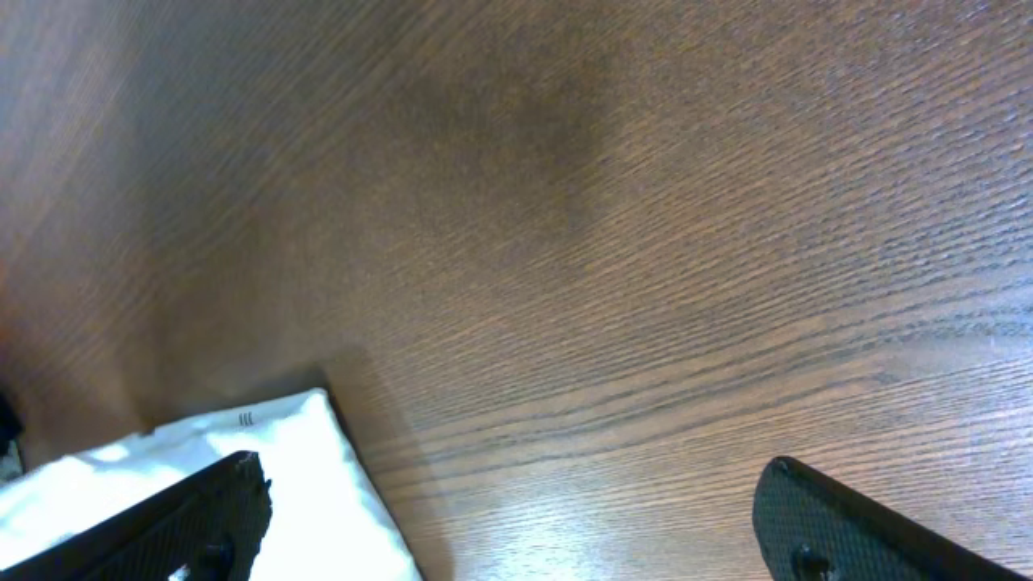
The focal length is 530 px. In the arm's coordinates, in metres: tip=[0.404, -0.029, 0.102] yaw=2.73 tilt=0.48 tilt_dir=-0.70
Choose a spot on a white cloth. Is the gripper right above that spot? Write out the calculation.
White cloth: pixel (331, 539)
Where the gripper would land: (649, 304)
Offset right in the image ≈ -0.168 m
Offset up in the image ≈ -0.168 m
Image right, in the arm's axes = (cos(yaw), sin(yaw)) = (cos(2.73), sin(2.73)) = (-0.916, 0.400)
Image up, in the arm's axes = (-sin(yaw), cos(yaw)) = (-0.400, -0.916)
Move = offset right × image right + offset up × image up = -0.168 × (-0.916, 0.400) + (-0.168) × (-0.400, -0.916) = (0.221, 0.087) m
Goal = tip + move = (0.404, -0.029) + (0.221, 0.087) = (0.625, 0.058) m
Length of the move = √(0.221² + 0.087²) = 0.238 m
Lined up (within 0.02 m)? 0.238 ≥ 0.02, so no
